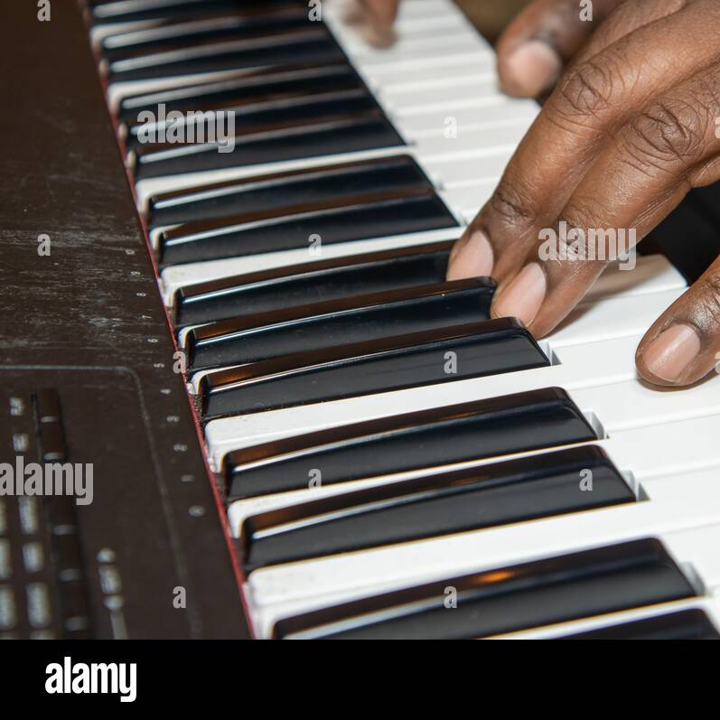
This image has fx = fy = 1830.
(1) how wide the black piano key near <506, 598> is?
Solution: 1.2 centimeters.
(2) Let me check the distance from the white piano key near <547, 535> to the black piano key near <506, 598>.
Solution: 1.9 centimeters.
(3) Along the viewing direction, how far away is the black piano key near <506, 598>?
Solution: 37.4 centimeters.
